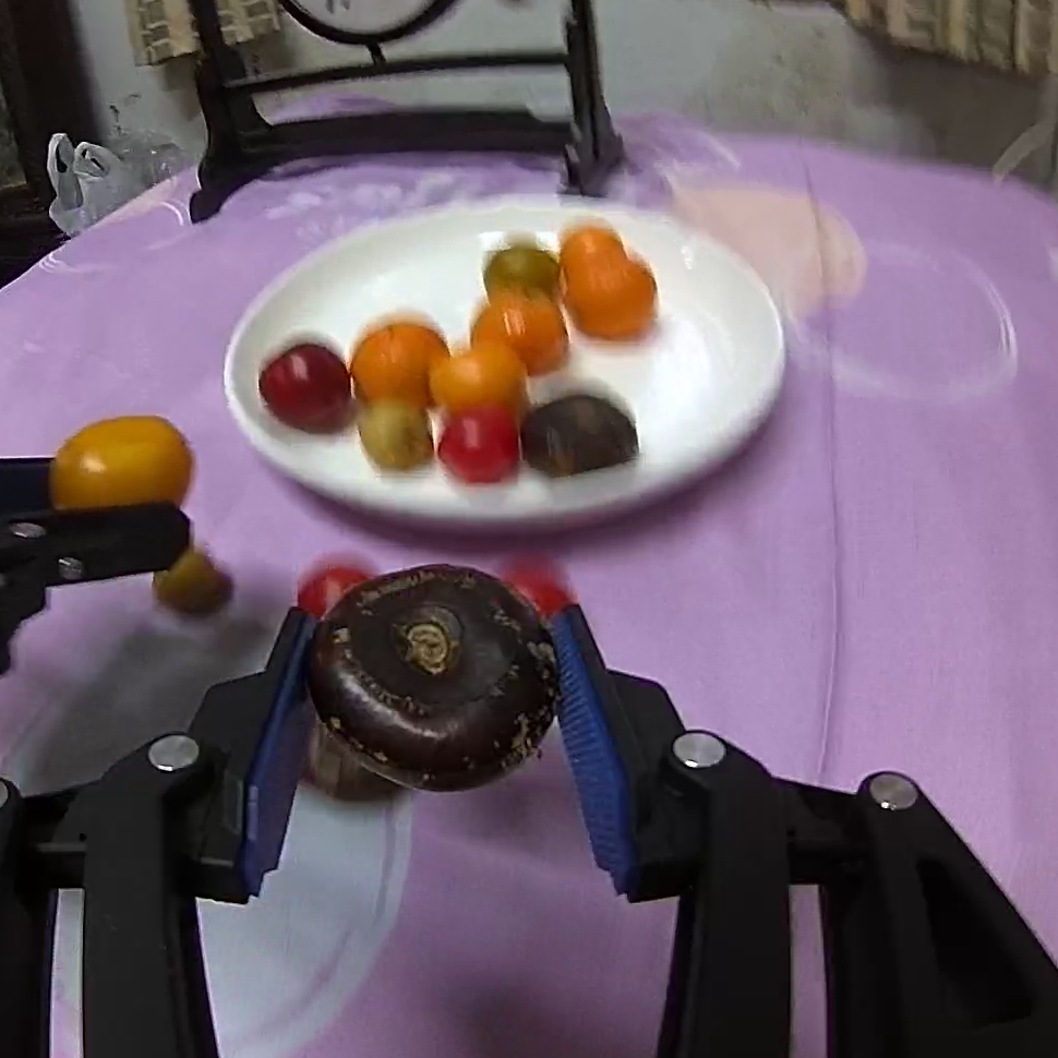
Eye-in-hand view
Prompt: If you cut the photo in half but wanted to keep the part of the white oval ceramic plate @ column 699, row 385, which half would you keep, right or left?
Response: right

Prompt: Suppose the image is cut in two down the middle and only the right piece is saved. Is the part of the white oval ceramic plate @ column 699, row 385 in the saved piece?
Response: yes

